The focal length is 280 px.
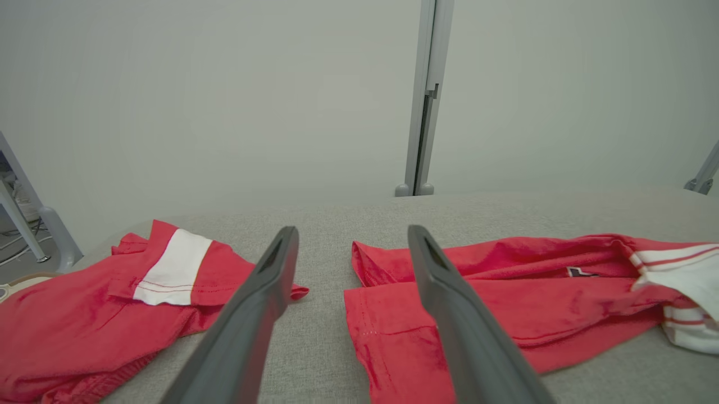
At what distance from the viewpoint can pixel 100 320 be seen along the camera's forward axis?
0.666 ft

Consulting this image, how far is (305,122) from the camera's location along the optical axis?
665mm

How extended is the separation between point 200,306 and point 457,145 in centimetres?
70.7

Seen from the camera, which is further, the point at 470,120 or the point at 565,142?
the point at 565,142

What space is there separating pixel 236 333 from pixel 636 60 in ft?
3.52

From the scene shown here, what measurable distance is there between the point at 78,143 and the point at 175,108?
25.2cm

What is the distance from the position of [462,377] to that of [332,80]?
66.9 cm

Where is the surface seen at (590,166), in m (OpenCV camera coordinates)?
(0.714, -0.153, 0.832)

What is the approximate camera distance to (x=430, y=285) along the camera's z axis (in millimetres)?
80

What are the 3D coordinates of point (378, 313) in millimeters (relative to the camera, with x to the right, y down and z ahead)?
(13, 72, 203)

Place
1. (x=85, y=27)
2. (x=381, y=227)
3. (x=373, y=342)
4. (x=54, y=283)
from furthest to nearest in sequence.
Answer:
(x=85, y=27)
(x=381, y=227)
(x=54, y=283)
(x=373, y=342)

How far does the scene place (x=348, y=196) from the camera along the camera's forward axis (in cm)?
77.0

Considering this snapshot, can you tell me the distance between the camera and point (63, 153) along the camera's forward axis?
0.62 meters

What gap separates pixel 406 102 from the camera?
2.216 feet

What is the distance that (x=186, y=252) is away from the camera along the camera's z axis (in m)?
0.25

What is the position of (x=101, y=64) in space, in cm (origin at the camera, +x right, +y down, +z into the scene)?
(-54.1, -31.7, 54.3)

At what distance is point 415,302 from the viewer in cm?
21.0

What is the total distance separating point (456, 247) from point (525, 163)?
2.165 ft

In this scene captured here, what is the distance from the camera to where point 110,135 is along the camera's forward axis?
0.61 meters

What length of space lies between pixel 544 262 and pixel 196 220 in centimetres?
43.4

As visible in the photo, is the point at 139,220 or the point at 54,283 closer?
the point at 54,283

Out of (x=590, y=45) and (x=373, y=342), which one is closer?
(x=373, y=342)

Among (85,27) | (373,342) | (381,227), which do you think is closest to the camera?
(373,342)
